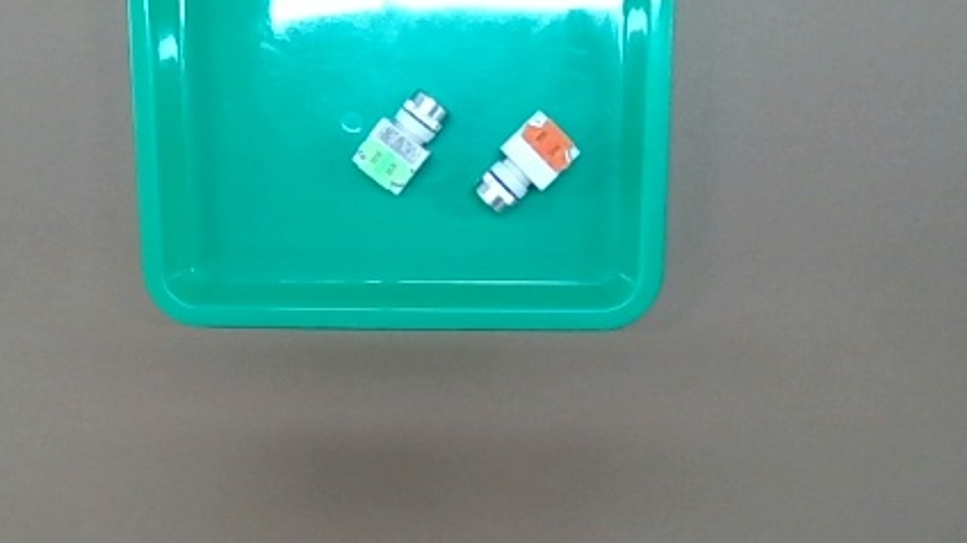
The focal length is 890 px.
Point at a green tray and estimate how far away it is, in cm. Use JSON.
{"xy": [288, 19], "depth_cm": 56.5}
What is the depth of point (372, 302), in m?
0.570
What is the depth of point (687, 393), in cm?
58.3
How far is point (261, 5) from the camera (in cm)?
56.6
